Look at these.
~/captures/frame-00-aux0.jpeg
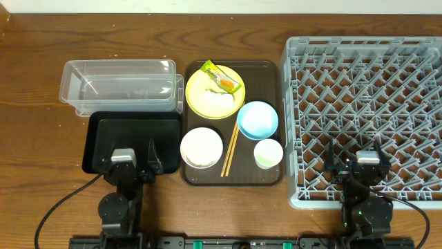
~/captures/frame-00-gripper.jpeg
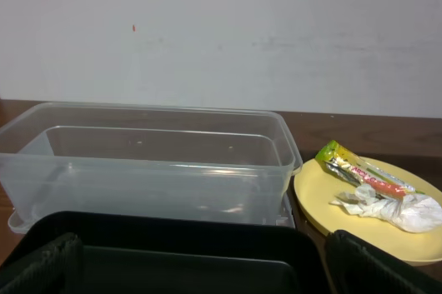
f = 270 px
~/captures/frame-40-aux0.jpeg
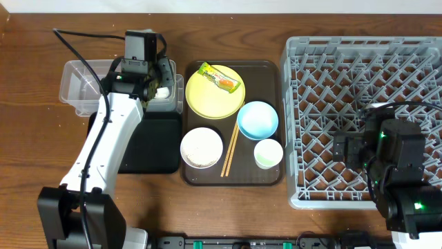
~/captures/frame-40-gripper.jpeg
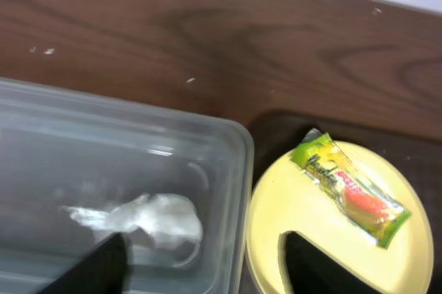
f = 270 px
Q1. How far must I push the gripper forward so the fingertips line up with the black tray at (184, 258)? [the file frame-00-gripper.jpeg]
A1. ~127 mm.

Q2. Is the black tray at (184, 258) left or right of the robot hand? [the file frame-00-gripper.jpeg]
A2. Left.

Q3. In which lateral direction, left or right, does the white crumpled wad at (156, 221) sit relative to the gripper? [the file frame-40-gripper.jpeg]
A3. Left.

